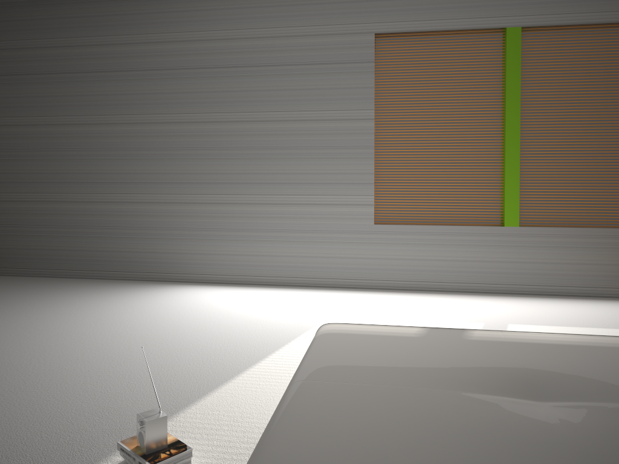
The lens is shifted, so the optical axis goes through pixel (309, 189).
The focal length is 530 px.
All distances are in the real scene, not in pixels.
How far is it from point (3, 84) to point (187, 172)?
2434 millimetres

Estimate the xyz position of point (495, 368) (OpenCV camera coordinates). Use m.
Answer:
(0.64, 0.62, 1.83)

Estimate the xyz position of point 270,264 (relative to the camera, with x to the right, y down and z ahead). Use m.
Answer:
(-0.41, 0.80, 5.64)

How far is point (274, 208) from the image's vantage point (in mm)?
5614

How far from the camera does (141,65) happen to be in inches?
229

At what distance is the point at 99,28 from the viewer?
232 inches

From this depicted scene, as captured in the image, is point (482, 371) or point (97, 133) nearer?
point (482, 371)

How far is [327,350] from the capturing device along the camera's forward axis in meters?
2.03

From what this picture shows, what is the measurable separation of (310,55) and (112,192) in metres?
2.64

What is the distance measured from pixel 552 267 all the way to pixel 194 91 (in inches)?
159

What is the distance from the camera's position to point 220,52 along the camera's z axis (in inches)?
223

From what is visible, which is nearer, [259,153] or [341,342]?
[341,342]

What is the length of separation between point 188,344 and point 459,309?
2.35 metres

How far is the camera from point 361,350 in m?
2.03

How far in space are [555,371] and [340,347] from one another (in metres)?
0.76

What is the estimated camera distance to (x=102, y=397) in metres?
2.83

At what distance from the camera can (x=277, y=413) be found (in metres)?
1.52

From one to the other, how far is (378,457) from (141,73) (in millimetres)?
5323

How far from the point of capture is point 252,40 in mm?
5596

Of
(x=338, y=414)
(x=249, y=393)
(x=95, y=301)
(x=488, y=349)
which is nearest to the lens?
(x=338, y=414)

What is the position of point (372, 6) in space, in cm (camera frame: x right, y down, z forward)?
(64, -184, 538)

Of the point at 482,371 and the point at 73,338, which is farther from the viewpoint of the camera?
the point at 73,338

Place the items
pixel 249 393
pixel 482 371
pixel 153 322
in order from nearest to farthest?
pixel 482 371 < pixel 249 393 < pixel 153 322
